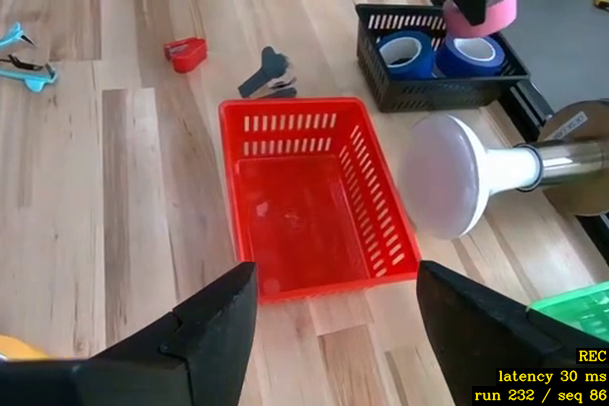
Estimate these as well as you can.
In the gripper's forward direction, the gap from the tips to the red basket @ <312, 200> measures 8.0 inches.
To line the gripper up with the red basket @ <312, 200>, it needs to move 0.3 inches to the left.
